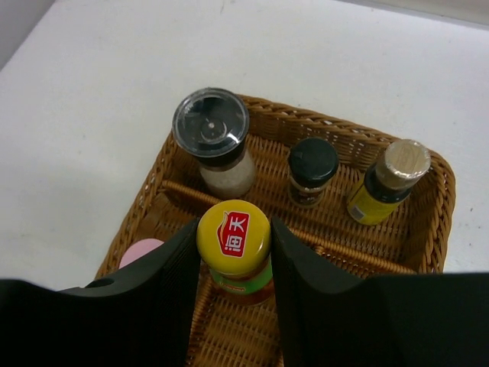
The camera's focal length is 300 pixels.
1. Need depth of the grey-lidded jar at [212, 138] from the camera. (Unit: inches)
9.4in
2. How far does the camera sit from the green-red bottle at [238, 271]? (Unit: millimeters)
123mm
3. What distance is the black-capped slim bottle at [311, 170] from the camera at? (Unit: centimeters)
24.6cm
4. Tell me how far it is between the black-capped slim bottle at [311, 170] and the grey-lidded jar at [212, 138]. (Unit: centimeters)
8.4cm
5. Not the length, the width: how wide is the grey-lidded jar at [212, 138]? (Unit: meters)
0.052m
